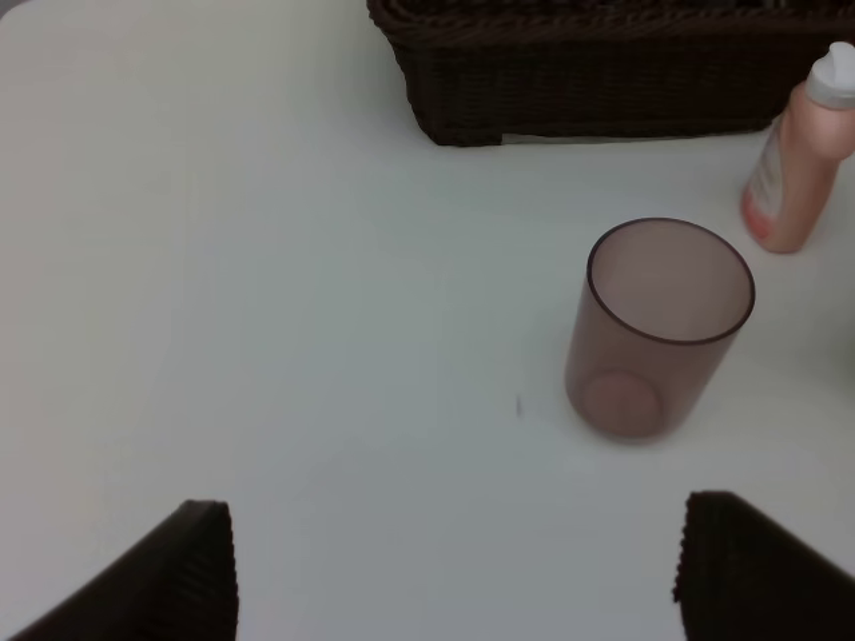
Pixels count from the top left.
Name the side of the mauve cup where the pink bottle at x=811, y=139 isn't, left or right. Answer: left
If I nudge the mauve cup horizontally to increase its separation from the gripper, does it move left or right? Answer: right
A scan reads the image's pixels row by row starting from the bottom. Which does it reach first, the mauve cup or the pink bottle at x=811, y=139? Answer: the mauve cup
